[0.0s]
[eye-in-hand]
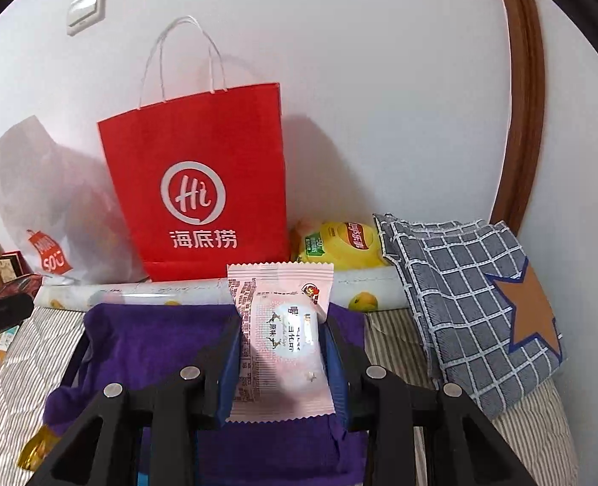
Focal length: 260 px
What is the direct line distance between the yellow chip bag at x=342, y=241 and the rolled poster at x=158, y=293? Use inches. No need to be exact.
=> 11 inches
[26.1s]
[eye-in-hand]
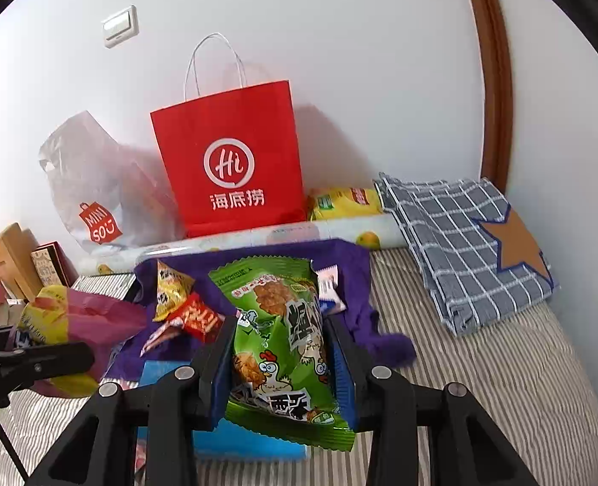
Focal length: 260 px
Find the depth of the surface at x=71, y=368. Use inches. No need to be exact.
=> 4 inches
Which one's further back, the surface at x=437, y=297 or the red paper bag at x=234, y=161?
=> The red paper bag at x=234, y=161
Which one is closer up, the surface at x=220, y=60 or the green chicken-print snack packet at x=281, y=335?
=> The green chicken-print snack packet at x=281, y=335
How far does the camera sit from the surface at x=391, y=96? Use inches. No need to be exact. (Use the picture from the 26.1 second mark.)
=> 18 inches
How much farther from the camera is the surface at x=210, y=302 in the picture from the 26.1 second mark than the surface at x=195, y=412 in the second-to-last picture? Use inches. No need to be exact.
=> 11 inches
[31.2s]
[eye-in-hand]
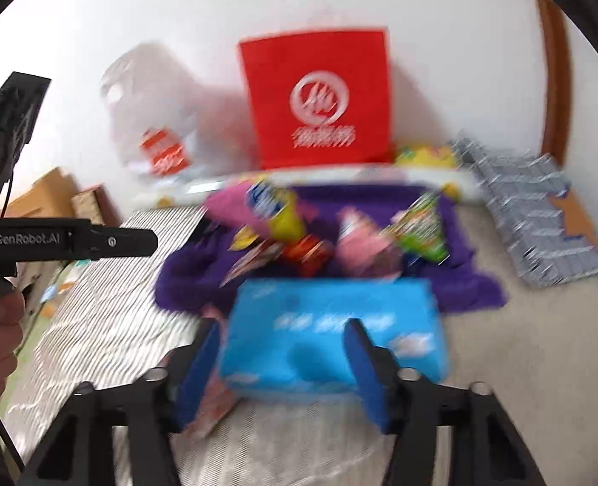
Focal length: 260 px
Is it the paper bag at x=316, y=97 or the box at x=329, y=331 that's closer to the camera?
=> The box
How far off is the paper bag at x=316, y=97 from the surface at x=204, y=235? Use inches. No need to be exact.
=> 11 inches
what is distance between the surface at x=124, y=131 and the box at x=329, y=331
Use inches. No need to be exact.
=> 19 inches
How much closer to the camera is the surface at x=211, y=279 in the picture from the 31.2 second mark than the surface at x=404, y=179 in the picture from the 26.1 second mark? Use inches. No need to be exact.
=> 10 inches
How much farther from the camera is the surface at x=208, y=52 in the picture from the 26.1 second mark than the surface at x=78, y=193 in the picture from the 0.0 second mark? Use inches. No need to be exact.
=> 4 inches
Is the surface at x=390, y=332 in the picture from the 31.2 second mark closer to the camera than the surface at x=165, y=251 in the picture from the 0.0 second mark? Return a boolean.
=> True
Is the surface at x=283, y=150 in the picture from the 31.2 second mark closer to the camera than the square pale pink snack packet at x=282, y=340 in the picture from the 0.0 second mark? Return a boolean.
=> False
